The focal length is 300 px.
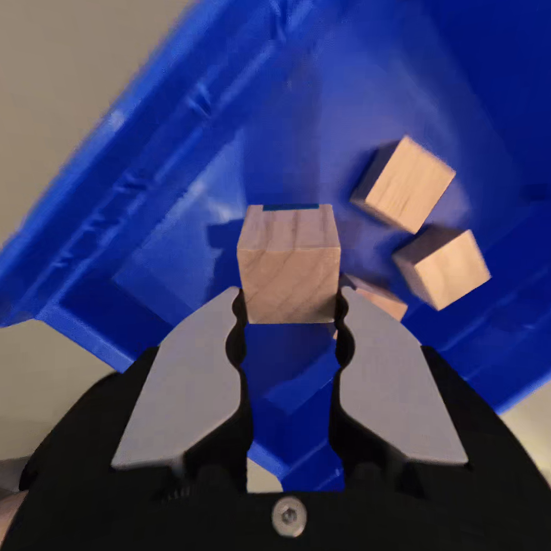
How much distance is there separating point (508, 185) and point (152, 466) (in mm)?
267

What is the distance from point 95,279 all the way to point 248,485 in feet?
0.801

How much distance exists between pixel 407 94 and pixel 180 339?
204mm

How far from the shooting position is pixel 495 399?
14.7 cm

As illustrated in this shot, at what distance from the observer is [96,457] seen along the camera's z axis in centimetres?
6.2

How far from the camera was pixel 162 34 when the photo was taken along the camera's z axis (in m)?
0.193

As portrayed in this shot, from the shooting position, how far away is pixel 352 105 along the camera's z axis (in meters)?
0.200

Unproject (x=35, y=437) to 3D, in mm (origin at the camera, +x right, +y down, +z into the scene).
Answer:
(-207, 144, 261)

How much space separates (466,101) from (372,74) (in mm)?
64

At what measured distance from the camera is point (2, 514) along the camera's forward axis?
22.7 cm

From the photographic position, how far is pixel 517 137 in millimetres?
194

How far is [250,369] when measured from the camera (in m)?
0.246

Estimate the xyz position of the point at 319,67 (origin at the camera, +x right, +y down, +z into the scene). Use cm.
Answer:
(2.8, -12.3, 19.6)

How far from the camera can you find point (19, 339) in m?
0.237

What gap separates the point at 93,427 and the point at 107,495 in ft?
0.059

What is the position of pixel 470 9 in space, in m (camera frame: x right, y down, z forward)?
(0.102, -0.135, 0.165)

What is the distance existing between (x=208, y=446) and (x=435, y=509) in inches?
1.80

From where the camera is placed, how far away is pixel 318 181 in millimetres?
211
